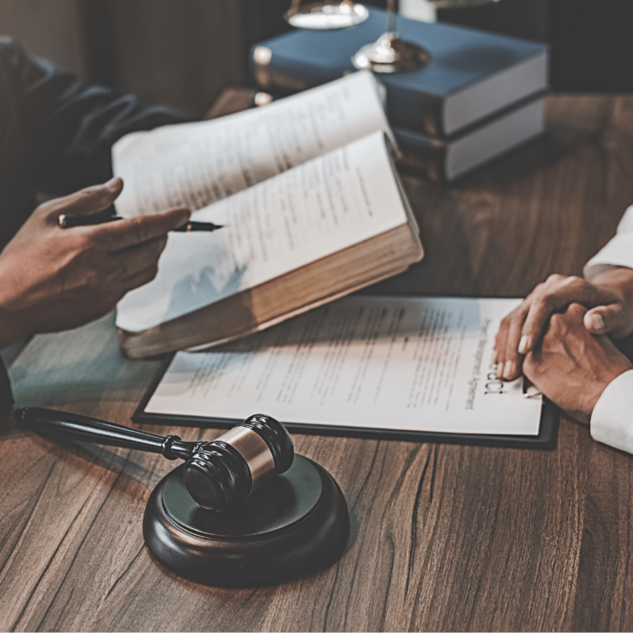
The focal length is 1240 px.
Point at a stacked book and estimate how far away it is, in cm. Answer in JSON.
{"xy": [433, 96], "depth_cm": 110.4}
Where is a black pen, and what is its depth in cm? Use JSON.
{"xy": [112, 218], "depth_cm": 90.8}
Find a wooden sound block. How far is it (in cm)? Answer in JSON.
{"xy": [250, 529], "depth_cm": 71.2}
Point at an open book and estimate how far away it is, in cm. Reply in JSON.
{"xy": [269, 216], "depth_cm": 94.3}
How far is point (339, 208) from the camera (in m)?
0.913
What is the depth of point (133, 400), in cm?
86.3
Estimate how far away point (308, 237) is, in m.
0.908
